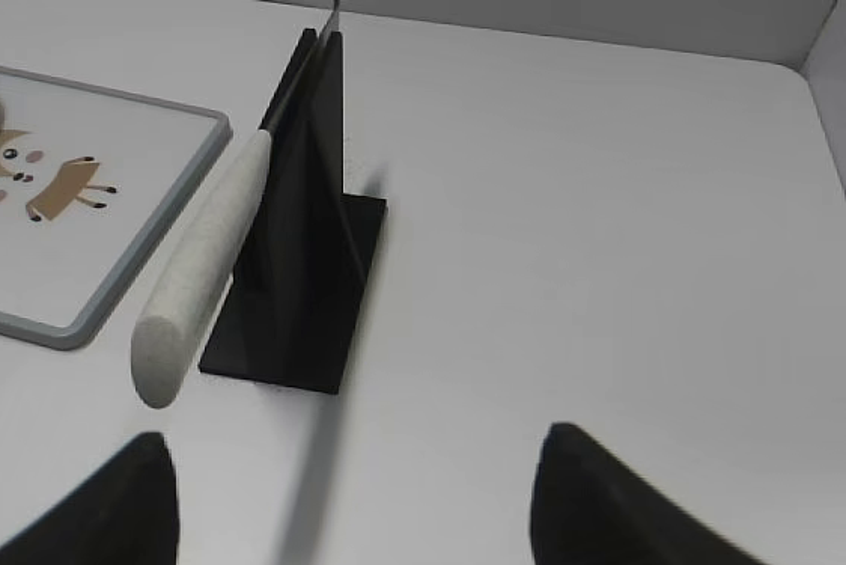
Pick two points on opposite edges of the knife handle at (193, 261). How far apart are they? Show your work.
Real size ≈ 2.1 cm
Endpoints: (174, 252), (228, 279)
Apparent size = √((228 − 174)² + (279 − 252)²) = 60 px
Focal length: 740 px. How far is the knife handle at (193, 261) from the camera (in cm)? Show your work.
Distance from the camera = focal length × real size ÷ apparent size = 740 × 2.1 ÷ 60 = 25.9 cm
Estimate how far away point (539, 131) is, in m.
0.55
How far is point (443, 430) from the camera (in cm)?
38.5
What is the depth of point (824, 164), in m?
0.52
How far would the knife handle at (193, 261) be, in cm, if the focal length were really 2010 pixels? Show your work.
Distance from the camera = focal length × real size ÷ apparent size = 2010 × 2.1 ÷ 60 = 70.3 cm
